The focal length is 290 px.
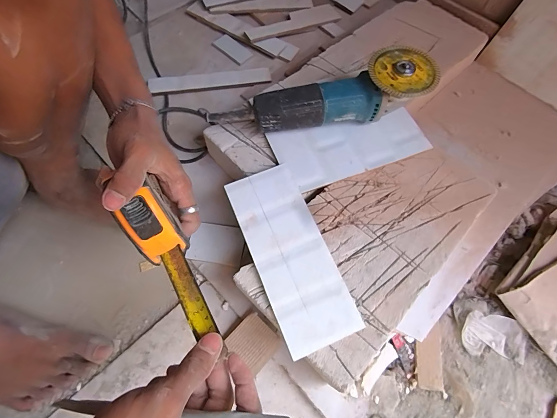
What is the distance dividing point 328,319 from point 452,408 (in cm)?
36.9

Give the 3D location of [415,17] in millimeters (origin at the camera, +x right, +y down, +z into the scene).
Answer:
(287, -402, 618)

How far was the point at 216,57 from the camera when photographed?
656 millimetres

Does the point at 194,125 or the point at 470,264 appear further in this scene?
the point at 194,125

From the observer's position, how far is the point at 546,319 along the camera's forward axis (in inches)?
22.36

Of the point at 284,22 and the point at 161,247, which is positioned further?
the point at 284,22

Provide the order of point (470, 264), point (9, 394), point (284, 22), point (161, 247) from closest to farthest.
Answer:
point (161, 247), point (9, 394), point (470, 264), point (284, 22)

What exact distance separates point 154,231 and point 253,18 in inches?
24.68

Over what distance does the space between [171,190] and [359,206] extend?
267 millimetres

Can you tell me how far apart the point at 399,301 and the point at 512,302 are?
13.86 inches

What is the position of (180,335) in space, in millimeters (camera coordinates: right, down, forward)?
(-143, 186, 433)

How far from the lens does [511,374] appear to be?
565 millimetres

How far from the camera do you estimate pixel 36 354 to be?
388 millimetres

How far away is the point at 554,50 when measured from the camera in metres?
0.581

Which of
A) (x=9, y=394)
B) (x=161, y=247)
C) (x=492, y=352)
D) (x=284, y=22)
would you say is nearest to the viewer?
(x=161, y=247)

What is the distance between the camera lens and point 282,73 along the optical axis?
63.0 centimetres

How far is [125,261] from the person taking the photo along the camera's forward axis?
47.8cm

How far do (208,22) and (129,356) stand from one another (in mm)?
695

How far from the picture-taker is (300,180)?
43.8 centimetres

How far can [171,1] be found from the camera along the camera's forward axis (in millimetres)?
714

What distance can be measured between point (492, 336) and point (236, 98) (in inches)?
27.47

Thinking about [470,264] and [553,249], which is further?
[553,249]

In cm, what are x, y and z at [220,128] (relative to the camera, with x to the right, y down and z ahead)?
(-9.5, -13.3, 48.7)
